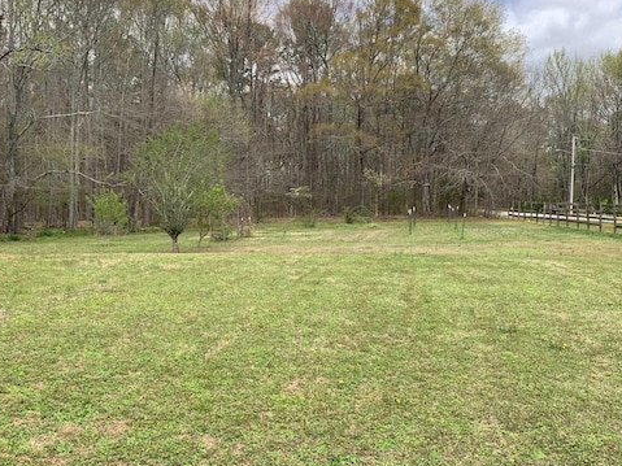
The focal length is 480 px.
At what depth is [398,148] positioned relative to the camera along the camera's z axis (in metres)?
30.3

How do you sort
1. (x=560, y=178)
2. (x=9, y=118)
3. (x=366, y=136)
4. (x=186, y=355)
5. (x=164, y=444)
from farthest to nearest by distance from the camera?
(x=560, y=178) → (x=366, y=136) → (x=9, y=118) → (x=186, y=355) → (x=164, y=444)

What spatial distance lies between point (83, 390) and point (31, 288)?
358cm

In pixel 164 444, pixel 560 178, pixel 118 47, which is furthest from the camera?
pixel 560 178

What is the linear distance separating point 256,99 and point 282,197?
6.07 m

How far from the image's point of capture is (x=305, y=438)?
107 inches

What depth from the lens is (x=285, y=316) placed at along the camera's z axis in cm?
516

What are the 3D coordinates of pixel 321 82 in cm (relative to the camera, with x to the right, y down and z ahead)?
(59, -883, 2807)

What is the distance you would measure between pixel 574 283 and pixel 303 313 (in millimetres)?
4209

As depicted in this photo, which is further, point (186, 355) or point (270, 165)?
point (270, 165)

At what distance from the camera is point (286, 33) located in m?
29.5

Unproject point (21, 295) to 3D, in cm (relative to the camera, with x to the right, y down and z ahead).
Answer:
(-354, 76, 576)

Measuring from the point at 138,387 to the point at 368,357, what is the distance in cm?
180

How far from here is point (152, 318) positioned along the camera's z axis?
16.4 ft

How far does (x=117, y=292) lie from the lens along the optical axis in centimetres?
614

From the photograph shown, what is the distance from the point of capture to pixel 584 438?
2799mm

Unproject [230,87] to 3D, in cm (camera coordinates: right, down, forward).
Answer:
(-466, -840, 2748)

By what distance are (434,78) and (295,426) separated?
96.2 ft

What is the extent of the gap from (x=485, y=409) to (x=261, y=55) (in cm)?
2781

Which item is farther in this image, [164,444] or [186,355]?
[186,355]

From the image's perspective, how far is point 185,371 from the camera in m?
3.61

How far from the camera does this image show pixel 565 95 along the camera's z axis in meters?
38.0

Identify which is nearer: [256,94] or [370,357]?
[370,357]
